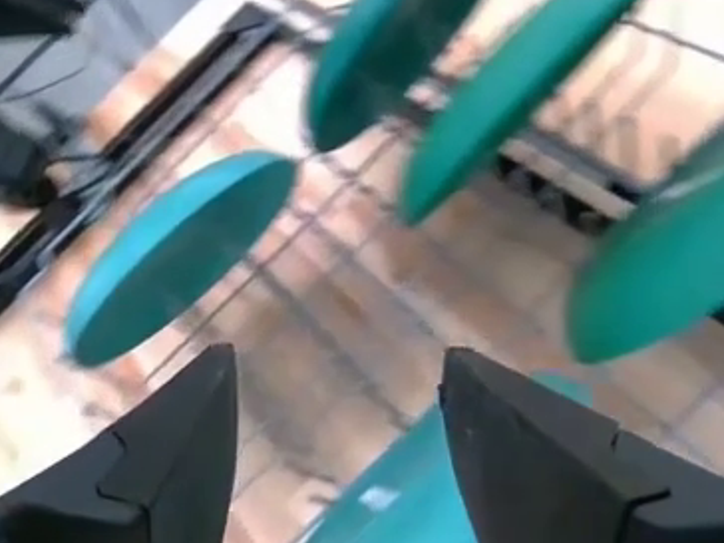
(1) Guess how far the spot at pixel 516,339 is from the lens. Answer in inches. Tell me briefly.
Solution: Estimated at 22.9 in.
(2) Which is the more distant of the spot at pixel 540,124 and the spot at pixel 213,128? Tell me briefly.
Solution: Farther: the spot at pixel 213,128
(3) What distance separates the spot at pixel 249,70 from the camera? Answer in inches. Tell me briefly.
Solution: Looks like 33.7 in.
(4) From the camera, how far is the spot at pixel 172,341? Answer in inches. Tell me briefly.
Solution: The spot at pixel 172,341 sits about 27.8 in away.
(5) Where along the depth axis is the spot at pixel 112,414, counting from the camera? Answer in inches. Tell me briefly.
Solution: Its depth is about 27.3 in.
